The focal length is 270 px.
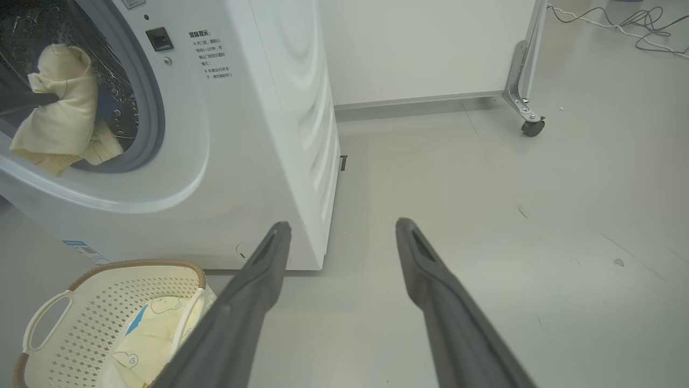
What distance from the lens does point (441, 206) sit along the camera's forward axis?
25.84 inches

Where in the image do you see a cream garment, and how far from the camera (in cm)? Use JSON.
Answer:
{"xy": [60, 113], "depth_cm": 29.9}

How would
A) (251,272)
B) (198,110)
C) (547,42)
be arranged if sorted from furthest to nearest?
(547,42) → (198,110) → (251,272)

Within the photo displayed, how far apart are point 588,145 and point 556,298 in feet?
1.742

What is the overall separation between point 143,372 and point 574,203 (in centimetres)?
89.3

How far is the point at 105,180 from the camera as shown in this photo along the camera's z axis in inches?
17.04

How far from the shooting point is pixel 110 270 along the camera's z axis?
1.593 feet

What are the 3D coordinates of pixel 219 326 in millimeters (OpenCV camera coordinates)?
(-29, 32, 63)

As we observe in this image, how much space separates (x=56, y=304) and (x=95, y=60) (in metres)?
0.419

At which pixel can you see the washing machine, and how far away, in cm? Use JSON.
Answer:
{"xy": [258, 135], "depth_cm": 32.0}

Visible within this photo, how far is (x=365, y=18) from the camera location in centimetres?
75.7

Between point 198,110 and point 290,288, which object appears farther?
point 290,288

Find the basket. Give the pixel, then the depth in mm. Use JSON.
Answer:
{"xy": [135, 265], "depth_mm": 485}

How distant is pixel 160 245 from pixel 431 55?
87.7 centimetres

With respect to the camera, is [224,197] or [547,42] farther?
[547,42]

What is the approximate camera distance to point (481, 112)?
933mm

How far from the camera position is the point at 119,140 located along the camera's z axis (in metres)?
0.387

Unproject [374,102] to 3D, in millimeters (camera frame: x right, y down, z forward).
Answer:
(109, -317, 931)

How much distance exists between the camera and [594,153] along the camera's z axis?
2.332 feet

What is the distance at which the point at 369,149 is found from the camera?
0.871 metres
